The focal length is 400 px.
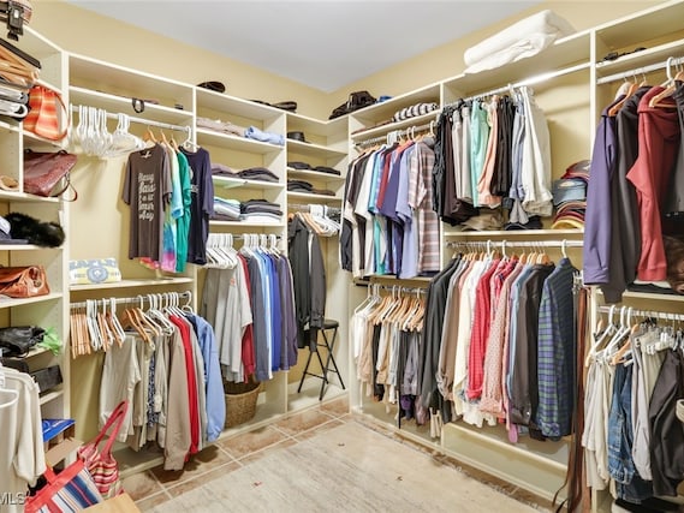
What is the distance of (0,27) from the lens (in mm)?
2034

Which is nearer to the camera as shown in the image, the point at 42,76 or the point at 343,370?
the point at 42,76

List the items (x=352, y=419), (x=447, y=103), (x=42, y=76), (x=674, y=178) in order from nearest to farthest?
(x=674, y=178) → (x=42, y=76) → (x=447, y=103) → (x=352, y=419)

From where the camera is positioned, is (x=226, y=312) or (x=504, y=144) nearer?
(x=504, y=144)

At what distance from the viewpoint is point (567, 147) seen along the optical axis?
2.45m

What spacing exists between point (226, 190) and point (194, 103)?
73cm

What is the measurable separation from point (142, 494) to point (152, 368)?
0.69m

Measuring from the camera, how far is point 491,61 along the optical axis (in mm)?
2400

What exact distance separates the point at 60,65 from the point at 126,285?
1.27 meters

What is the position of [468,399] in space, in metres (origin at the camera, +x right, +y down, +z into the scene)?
(0.73, 0.84, 2.35)

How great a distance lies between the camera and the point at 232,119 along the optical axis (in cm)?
331

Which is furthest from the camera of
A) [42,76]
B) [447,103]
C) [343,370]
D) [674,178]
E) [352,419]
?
[343,370]

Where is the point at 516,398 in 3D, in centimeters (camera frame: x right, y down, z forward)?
(90, 73, 209)

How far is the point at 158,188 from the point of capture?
2.41m

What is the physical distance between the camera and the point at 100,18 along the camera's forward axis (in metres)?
2.60

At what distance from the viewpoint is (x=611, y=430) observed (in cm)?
182

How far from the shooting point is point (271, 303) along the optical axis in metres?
2.94

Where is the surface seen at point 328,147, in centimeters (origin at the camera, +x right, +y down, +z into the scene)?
(-14, -108, 390)

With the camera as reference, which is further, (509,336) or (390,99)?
(390,99)

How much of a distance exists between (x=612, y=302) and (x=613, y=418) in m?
0.53

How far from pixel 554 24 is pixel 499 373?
1.92 m

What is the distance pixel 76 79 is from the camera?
98.3 inches

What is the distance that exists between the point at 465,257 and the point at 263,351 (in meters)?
1.54
